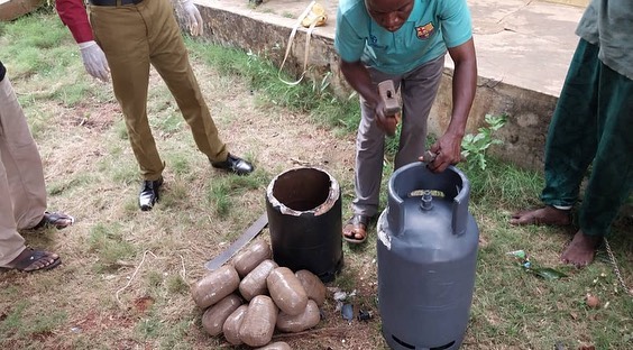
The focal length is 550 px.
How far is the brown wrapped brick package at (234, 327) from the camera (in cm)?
246.5
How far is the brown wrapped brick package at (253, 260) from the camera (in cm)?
269.7
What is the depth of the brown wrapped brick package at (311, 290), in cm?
261.3
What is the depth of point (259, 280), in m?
2.559
